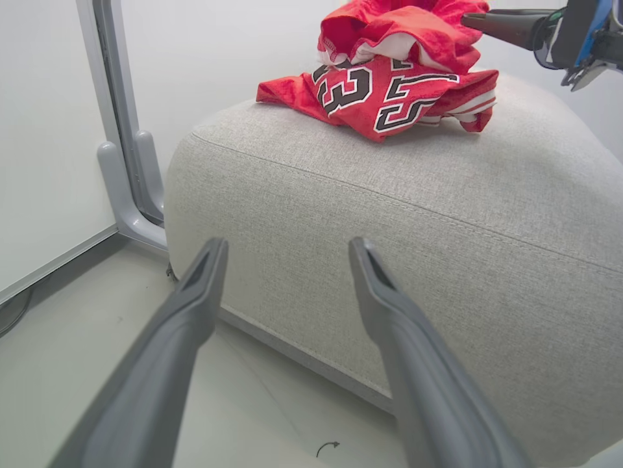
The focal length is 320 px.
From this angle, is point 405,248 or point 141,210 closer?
point 405,248

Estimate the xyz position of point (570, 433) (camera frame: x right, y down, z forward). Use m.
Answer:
(0.226, 0.174, 0.277)

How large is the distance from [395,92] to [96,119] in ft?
1.62

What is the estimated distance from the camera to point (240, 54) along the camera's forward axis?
771 millimetres

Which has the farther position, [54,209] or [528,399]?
[54,209]

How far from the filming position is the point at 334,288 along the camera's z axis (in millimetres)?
320

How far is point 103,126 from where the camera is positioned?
526mm

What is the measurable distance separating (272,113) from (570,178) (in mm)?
316

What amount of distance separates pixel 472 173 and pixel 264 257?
22.1cm

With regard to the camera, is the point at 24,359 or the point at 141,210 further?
the point at 141,210

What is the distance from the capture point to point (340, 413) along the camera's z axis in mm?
458

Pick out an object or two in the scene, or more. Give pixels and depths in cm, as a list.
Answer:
- grey metal post (121, 117): 55.6 cm
- clothing (435, 58): 27.3 cm
- seat (435, 207): 27.3 cm
- jersey (383, 97): 29.9 cm
- plain red garment (435, 29): 26.7 cm

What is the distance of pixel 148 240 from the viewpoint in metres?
0.62

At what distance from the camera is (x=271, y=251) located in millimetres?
339

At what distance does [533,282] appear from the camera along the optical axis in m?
0.25

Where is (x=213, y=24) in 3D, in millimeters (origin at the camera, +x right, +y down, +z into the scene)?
(-211, -454, 658)

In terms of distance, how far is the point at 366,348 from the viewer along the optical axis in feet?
1.12

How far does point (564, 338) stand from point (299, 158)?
0.27 meters
